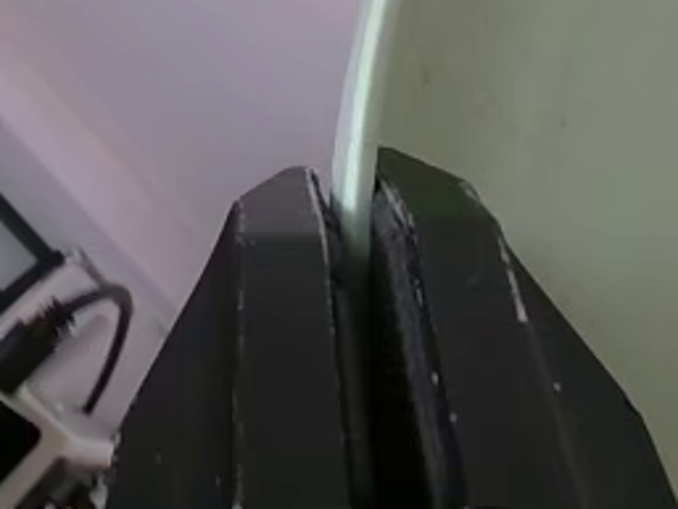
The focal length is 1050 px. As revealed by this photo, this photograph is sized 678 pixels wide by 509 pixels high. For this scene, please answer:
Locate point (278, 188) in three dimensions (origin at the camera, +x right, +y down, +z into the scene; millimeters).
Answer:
(-5, -5, 84)

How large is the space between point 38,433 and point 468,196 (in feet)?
0.869

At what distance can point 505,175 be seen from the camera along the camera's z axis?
121 millimetres

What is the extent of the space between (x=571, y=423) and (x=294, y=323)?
0.060 ft

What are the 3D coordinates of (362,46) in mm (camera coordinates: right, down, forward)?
(2, -18, 89)

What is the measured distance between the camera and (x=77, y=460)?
0.326 meters

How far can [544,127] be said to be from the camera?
125 mm

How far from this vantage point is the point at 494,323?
0.234 feet

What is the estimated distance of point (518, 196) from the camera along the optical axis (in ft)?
0.403

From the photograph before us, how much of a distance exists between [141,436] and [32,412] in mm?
267

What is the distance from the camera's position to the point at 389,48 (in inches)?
3.50

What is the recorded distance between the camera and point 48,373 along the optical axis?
33.1 centimetres

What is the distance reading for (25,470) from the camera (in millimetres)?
318

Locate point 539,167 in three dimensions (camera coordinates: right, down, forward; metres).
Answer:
(0.023, -0.010, 0.124)

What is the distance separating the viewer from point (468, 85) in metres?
0.116
